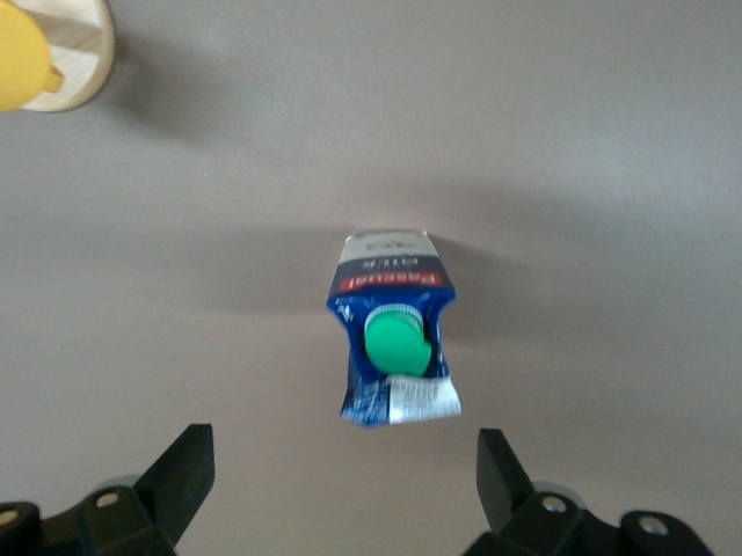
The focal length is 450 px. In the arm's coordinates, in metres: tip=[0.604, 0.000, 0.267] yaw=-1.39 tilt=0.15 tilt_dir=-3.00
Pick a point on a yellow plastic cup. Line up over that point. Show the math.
Yellow plastic cup: at (29, 74)
Going straight down, the gripper lands at: (355, 367)
Error right in the picture ≈ -0.182 m
Error up in the picture ≈ 0.158 m
Picture right, in the arm's axes = (cos(yaw), sin(yaw)) = (cos(-1.39), sin(-1.39)) = (0.180, -0.984)
Picture up, in the arm's axes = (-sin(yaw), cos(yaw)) = (0.984, 0.180)
Move = error right × picture right + error up × picture up = -0.182 × (0.180, -0.984) + 0.158 × (0.984, 0.180) = (0.123, 0.208) m
Target = tip + move = (0.604, 0.000) + (0.123, 0.208) = (0.727, 0.208) m
Length of the move = √(0.123² + 0.208²) = 0.242 m
Lined up already (within 0.02 m)? 0.242 ≥ 0.02, so no
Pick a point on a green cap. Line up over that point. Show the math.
Green cap: at (398, 350)
Going straight down, the gripper lands at: (355, 367)
Error right in the picture ≈ 0.022 m
Error up in the picture ≈ 0.013 m
Picture right, in the arm's axes = (cos(yaw), sin(yaw)) = (cos(-1.39), sin(-1.39)) = (0.180, -0.984)
Picture up, in the arm's axes = (-sin(yaw), cos(yaw)) = (0.984, 0.180)
Move = error right × picture right + error up × picture up = 0.022 × (0.180, -0.984) + 0.013 × (0.984, 0.180) = (0.017, -0.019) m
Target = tip + move = (0.604, 0.000) + (0.017, -0.019) = (0.621, -0.019) m
Length of the move = √(0.017² + (-0.019)²) = 0.025 m
Lined up already (within 0.02 m)? 0.025 ≥ 0.02, so no
